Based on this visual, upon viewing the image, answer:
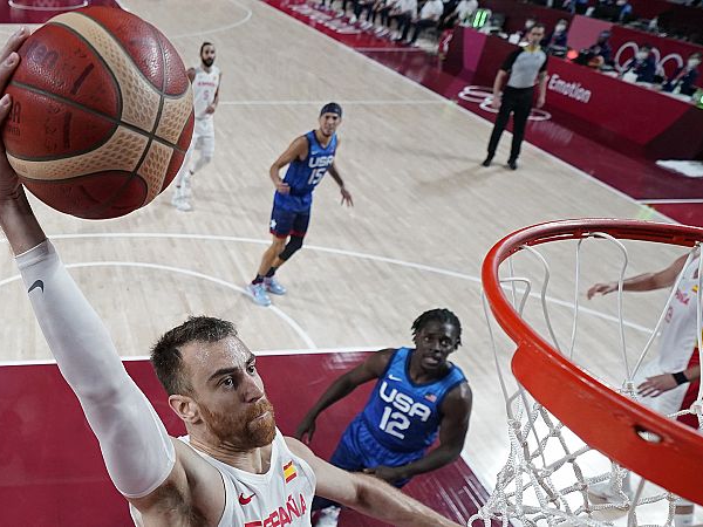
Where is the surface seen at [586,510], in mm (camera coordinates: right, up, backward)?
(801, -844, -2531)

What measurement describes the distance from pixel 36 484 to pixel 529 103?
7304 mm

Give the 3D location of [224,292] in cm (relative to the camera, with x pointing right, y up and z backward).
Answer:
(-101, -23, -572)

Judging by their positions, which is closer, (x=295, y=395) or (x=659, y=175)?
(x=295, y=395)

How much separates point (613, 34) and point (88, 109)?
1388 centimetres

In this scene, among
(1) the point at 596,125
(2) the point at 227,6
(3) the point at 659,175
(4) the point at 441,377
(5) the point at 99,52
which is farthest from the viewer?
(2) the point at 227,6

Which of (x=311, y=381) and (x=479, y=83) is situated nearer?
(x=311, y=381)

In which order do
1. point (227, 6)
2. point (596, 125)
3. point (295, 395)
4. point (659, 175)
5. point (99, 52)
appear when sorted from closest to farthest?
point (99, 52) < point (295, 395) < point (659, 175) < point (596, 125) < point (227, 6)

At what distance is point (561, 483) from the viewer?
13.9ft

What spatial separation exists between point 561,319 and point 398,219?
7.13ft

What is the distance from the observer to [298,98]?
37.6ft

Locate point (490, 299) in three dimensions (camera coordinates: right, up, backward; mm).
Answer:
(381, -98, -2022)

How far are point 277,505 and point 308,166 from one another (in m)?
3.70

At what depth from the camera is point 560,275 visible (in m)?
6.73

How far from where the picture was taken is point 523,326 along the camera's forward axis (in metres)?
1.85

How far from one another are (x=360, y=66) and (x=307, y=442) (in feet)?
37.8

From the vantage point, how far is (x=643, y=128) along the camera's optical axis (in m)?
11.1

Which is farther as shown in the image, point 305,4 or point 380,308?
point 305,4

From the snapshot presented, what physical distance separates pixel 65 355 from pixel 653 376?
3.37 m

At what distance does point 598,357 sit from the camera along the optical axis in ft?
18.1

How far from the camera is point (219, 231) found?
6.73 metres

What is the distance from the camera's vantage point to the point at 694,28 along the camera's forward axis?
14962mm

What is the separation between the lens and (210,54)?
262 inches
